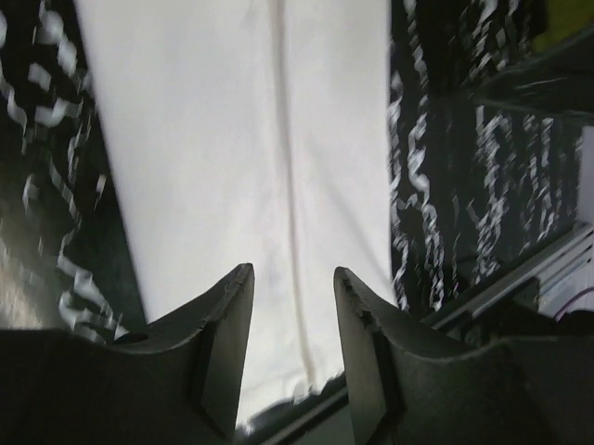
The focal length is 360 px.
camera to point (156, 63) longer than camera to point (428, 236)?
No
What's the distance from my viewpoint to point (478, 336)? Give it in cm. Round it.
51 centimeters
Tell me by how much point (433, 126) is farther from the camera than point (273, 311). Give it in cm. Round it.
7 centimeters
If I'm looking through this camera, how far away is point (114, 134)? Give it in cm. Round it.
23 centimeters
